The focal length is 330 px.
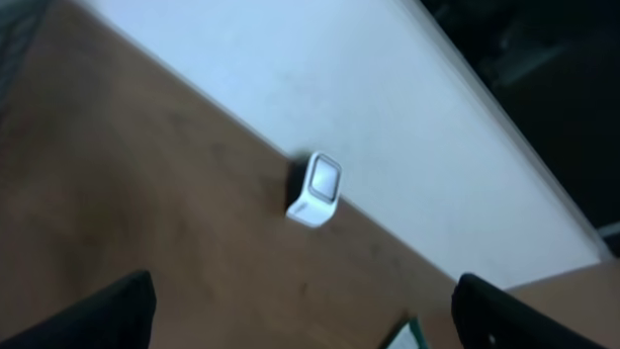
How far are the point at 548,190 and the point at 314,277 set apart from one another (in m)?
0.574

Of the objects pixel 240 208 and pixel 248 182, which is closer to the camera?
pixel 240 208

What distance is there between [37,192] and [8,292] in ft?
0.361

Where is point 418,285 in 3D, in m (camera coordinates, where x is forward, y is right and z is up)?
(0.858, 0.282, -0.291)

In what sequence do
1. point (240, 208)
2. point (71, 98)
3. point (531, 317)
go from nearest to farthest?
point (531, 317), point (71, 98), point (240, 208)

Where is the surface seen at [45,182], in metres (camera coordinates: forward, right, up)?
(0.376, -0.310, -0.010)

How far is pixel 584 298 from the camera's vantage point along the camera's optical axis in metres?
0.878

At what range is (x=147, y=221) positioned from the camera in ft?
1.443

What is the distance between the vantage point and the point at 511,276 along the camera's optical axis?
1012 mm

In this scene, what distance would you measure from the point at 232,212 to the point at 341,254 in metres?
0.268

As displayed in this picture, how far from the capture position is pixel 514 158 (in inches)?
27.09

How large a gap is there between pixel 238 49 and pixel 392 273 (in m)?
0.609

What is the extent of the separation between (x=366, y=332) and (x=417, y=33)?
54.6cm

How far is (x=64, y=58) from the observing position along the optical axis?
0.468 meters

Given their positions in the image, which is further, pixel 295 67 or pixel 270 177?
pixel 270 177

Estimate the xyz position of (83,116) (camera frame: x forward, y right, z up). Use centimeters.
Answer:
(44.7, -31.4, 8.0)

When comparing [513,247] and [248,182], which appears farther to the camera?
[513,247]

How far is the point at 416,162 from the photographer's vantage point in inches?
28.32

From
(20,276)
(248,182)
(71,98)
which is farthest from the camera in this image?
(248,182)

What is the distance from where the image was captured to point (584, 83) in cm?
62.0

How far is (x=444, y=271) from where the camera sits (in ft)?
3.300

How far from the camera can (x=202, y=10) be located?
0.528 meters

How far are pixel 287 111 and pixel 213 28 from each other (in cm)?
19.8
